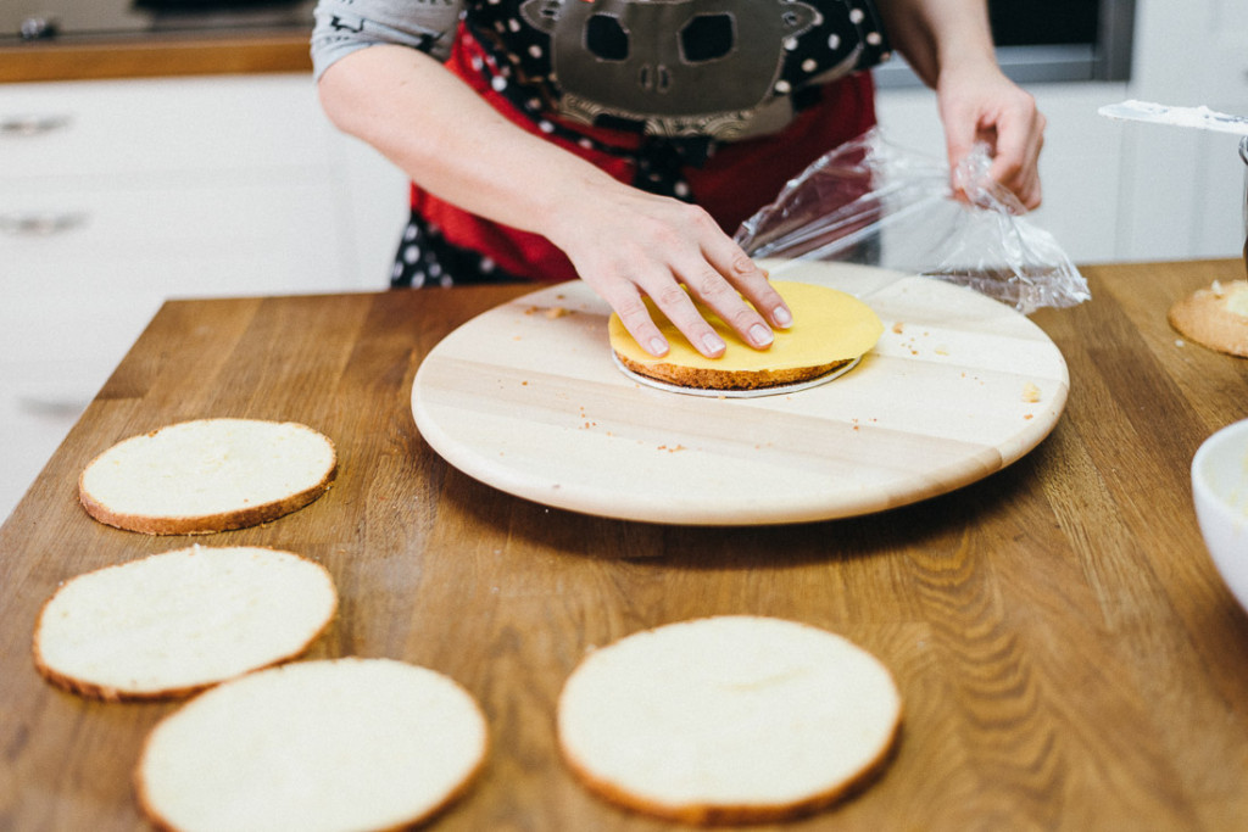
How far do you reckon the baked sponge cake located at (x=726, y=719) is from the wooden cutting board located at (x=746, y=447)? Reply in plain English.
Straight-line distance, the baked sponge cake located at (x=726, y=719) to the wooden cutting board located at (x=746, y=447): 21.1 centimetres.
Decide: the golden cake crust located at (x=773, y=366) or the wooden cutting board located at (x=746, y=447), larger in actual size. Reply in plain English.
Regardless of how they appear in the image, the bigger of the golden cake crust located at (x=773, y=366) and the wooden cutting board located at (x=746, y=447) is the wooden cutting board.
The length of the baked sponge cake located at (x=726, y=719) is what? Reply in plain English.
The object referred to as the baked sponge cake located at (x=726, y=719) is roughly 15.7 centimetres long.
